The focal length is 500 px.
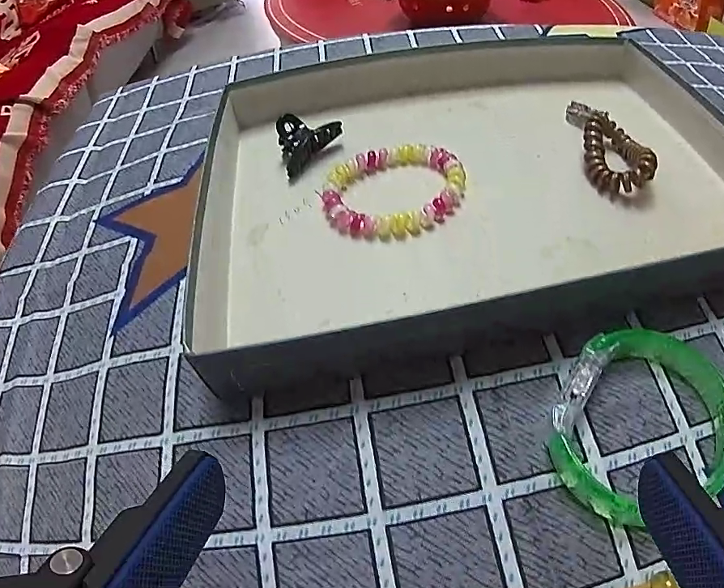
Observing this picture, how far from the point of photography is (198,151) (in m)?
0.314

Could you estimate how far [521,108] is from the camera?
0.292m

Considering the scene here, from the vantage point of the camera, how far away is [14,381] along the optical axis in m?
0.213

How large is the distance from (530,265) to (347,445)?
109 mm

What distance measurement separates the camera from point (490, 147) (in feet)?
0.874

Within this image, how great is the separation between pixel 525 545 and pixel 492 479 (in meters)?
0.025

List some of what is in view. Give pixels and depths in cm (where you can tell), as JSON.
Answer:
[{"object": "pink-and-yellow bead bracelet", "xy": [394, 202]}, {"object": "shallow grey tray", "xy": [505, 293]}, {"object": "green bangle", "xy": [647, 417]}, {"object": "red round table", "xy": [331, 10], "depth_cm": 81.0}, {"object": "brown coil hair tie", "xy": [616, 158]}]

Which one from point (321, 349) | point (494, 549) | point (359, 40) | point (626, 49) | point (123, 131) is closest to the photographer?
point (494, 549)

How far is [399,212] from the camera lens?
229 millimetres

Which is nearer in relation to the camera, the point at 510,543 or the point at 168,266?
the point at 510,543

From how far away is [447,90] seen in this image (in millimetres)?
315

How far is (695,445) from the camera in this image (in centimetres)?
14.8

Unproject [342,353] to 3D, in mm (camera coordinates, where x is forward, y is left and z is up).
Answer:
(172, 7, -20)

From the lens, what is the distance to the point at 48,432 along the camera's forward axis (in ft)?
0.635

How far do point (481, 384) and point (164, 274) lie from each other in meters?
0.164

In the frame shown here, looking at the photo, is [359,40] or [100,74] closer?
[359,40]

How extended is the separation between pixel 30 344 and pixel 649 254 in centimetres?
31.8

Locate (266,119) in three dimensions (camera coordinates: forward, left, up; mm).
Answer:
(314, 65, 115)
